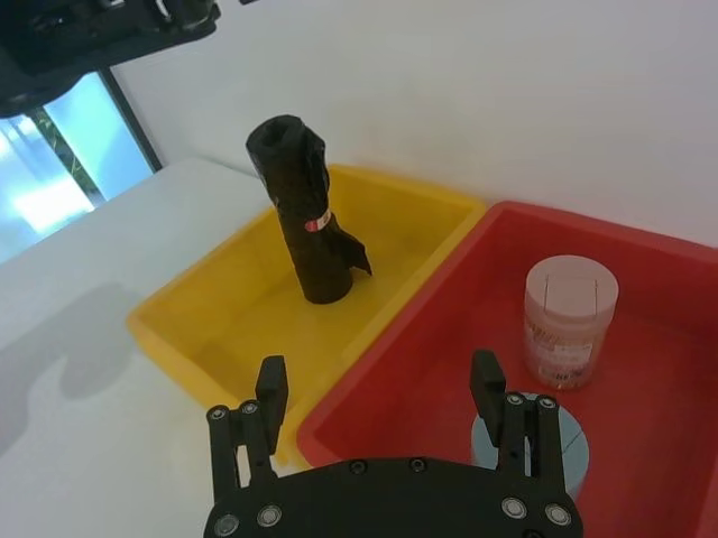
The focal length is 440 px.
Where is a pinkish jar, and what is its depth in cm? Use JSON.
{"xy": [569, 318], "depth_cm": 24.2}
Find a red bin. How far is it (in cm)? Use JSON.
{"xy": [381, 387], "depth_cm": 27.3}
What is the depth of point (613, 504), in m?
0.240
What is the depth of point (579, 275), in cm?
25.7
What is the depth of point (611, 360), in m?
0.298
